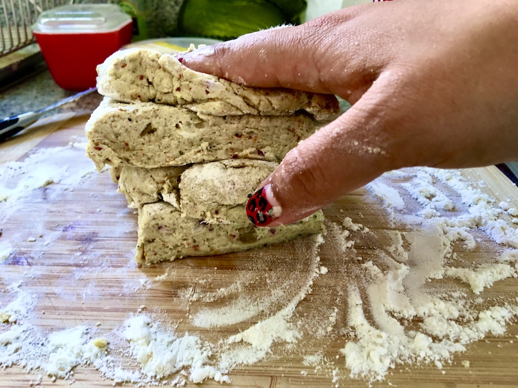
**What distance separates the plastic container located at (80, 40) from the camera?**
46.3cm from the camera.

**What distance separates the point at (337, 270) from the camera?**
31.1cm from the camera.

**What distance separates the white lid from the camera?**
46.9cm from the camera.

